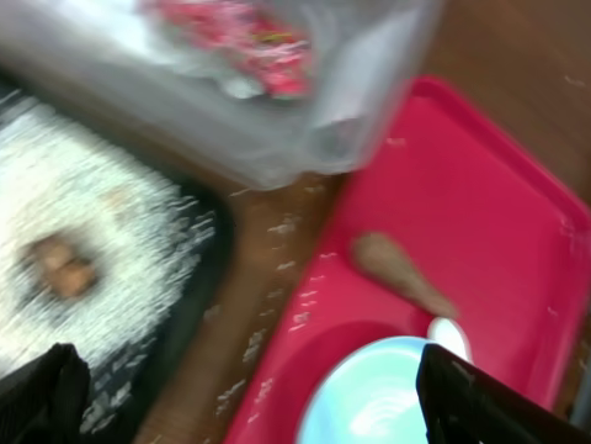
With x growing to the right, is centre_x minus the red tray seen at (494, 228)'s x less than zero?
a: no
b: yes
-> b: yes
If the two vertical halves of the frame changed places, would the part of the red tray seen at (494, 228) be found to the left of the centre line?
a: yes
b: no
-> a: yes
